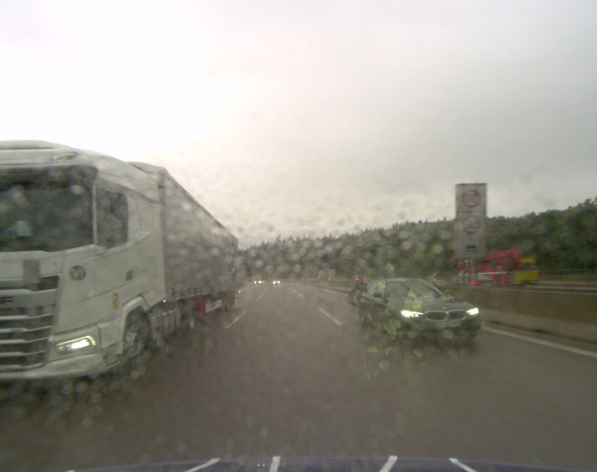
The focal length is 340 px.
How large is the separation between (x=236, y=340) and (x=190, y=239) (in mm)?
3094

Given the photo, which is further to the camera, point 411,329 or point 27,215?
point 411,329

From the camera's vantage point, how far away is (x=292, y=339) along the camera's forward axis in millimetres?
9177

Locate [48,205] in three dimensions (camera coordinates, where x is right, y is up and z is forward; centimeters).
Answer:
(-448, 52, 595)

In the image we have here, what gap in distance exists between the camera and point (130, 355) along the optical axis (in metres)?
5.22

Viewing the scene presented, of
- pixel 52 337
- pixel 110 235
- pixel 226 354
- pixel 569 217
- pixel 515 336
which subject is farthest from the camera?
pixel 569 217

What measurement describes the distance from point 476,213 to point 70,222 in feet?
44.2

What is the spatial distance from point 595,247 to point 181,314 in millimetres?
74548

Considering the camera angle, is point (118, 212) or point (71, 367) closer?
point (71, 367)

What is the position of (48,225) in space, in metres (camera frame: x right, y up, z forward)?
(-4.81, 0.19, 6.36)

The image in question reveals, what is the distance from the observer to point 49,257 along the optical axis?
173 inches

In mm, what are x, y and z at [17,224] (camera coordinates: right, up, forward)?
(-5308, 209, 6209)

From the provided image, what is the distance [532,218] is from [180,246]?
70047 millimetres

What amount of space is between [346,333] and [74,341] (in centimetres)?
747

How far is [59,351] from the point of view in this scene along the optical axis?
13.5 ft

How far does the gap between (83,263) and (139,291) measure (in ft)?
5.30

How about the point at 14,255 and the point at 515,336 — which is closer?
the point at 14,255

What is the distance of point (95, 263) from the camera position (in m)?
4.59

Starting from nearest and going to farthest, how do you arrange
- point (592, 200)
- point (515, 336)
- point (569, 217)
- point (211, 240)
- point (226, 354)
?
1. point (226, 354)
2. point (515, 336)
3. point (211, 240)
4. point (569, 217)
5. point (592, 200)

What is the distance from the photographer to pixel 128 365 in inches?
213

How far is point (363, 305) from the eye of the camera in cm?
1053

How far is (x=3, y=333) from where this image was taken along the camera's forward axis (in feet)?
13.7

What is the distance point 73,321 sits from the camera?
4.21 m
